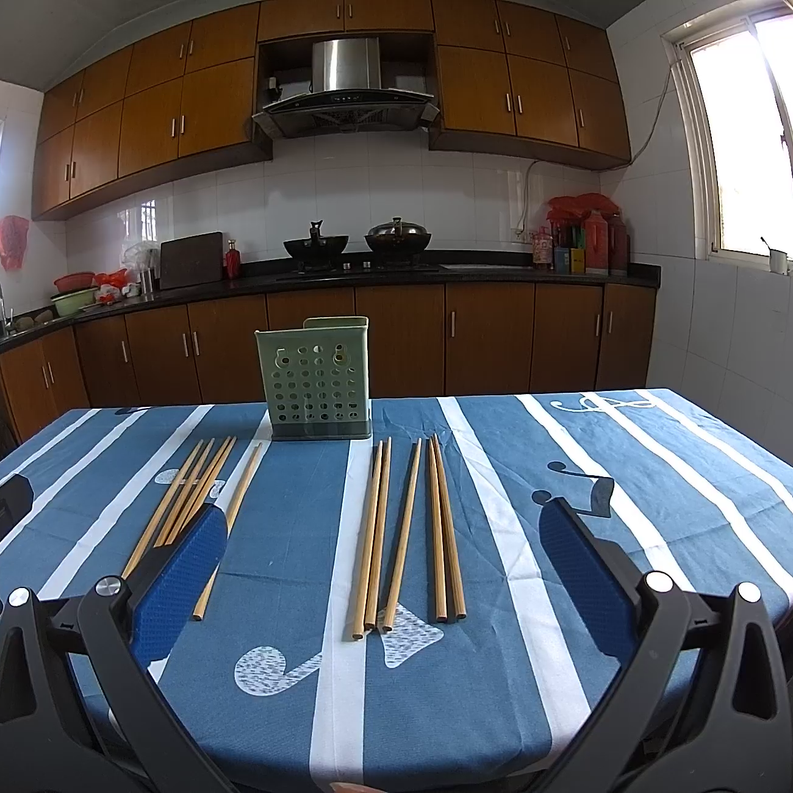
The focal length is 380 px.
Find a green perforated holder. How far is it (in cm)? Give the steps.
Location: (315, 367)
Endpoints: (263, 380), (368, 377)
Size in pixels = √((368 − 263)² + (380 − 377)²) = 105 px
Physical size ≈ 12.8 cm
Distance from the camera = focal length × physical size ÷ size in pixels = 380 × 12.8 ÷ 105 = 46.3 cm
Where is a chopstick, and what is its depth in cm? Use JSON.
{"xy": [413, 474], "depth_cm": 38.9}
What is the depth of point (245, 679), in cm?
17.2
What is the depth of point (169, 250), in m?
1.861
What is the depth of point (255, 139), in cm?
148.3
